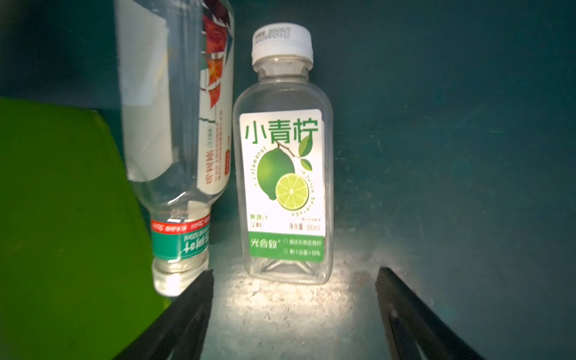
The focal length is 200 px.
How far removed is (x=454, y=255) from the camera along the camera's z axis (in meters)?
0.154

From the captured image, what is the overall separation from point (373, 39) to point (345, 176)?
0.094 meters

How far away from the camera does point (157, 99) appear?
0.122m

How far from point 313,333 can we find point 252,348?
68 mm

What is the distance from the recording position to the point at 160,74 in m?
0.118

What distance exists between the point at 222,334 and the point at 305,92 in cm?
24.0

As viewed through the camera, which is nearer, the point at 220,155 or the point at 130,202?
the point at 220,155

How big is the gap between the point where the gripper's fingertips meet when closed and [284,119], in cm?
8.1

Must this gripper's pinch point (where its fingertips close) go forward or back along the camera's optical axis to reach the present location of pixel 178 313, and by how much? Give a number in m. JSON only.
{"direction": "back", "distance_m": 0.025}

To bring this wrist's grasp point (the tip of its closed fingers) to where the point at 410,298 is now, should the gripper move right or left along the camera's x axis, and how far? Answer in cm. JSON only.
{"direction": "right", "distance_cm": 4.6}

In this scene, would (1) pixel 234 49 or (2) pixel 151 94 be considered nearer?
(2) pixel 151 94

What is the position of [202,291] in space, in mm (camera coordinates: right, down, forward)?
(-37, 49, 85)

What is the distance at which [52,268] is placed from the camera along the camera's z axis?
139mm

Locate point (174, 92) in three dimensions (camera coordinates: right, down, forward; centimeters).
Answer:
(-6.9, -4.1, 12.1)

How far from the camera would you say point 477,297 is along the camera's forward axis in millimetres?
156

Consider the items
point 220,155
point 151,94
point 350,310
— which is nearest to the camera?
point 151,94

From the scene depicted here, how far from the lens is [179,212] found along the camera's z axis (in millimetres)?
141

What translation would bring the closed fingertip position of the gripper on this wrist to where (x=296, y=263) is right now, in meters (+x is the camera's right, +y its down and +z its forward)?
(0.006, 0.013, 0.045)

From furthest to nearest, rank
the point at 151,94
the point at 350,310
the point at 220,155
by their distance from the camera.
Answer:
the point at 350,310, the point at 220,155, the point at 151,94

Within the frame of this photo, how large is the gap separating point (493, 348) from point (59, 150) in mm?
371

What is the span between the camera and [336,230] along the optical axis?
17.0 centimetres

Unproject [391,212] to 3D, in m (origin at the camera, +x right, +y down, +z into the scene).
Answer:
(0.080, 0.034, 0.159)

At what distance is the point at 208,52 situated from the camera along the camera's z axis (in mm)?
122

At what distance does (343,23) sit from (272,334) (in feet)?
0.862

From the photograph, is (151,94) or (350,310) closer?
(151,94)

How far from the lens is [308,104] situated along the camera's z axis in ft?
0.393

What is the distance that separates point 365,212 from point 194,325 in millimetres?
131
